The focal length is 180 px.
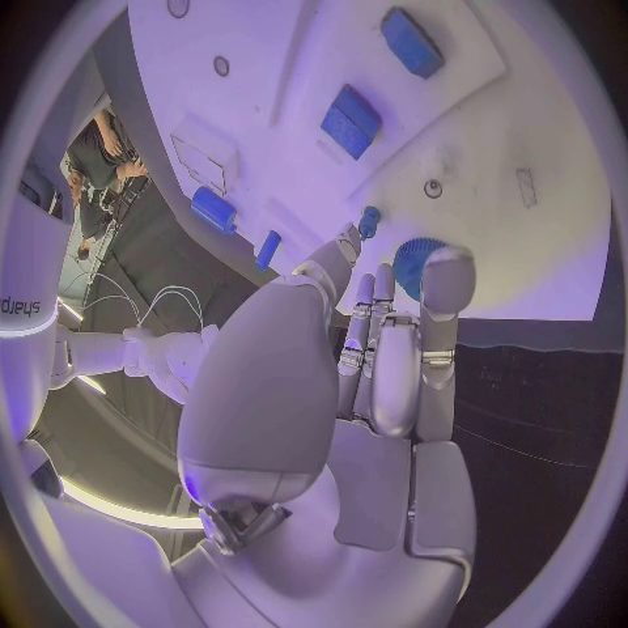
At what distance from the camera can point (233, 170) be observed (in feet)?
0.45

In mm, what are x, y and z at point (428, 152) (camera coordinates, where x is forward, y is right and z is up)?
(65, 56, 65)

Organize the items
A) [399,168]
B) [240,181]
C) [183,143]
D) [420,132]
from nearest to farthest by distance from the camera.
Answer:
[420,132] → [399,168] → [183,143] → [240,181]

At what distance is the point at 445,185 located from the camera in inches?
2.89

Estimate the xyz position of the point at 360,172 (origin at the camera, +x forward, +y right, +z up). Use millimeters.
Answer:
(91, 26, 68)

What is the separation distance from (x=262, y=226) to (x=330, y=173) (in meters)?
0.12

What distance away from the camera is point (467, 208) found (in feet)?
0.25

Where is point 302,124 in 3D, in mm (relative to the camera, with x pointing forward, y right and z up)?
(80, -8, 87)

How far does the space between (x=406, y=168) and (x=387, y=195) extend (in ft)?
0.08

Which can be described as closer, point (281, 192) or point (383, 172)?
point (383, 172)

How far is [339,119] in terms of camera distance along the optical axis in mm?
55

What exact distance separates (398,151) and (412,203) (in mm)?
35

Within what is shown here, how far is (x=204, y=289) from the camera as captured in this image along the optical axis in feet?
3.09

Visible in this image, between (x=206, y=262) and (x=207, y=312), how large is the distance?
240 mm

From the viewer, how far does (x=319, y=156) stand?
9.5 centimetres

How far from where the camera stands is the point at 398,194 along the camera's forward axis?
0.10 m

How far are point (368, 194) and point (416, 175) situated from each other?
36 mm

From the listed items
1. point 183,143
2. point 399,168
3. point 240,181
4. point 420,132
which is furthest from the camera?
point 240,181

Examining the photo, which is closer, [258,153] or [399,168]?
[399,168]

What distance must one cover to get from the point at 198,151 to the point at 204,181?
0.06m

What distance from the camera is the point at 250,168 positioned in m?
0.13

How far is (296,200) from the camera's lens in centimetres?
14.8

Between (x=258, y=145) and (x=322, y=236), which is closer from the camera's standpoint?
(x=258, y=145)
